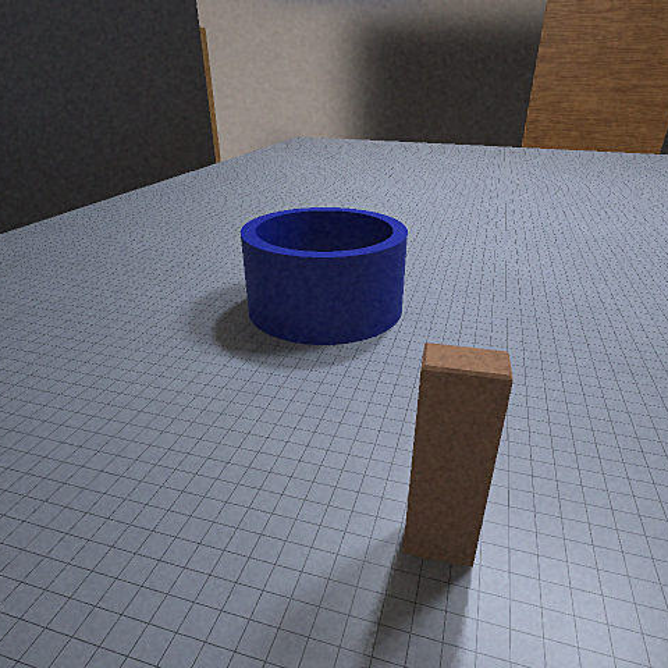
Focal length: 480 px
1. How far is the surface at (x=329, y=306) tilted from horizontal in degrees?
90
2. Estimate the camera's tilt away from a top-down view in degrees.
61
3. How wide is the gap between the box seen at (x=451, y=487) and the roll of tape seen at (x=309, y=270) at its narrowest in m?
0.114
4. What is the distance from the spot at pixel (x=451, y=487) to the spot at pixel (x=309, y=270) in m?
0.133
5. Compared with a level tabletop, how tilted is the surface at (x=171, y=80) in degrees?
90
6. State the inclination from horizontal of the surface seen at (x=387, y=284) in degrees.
90
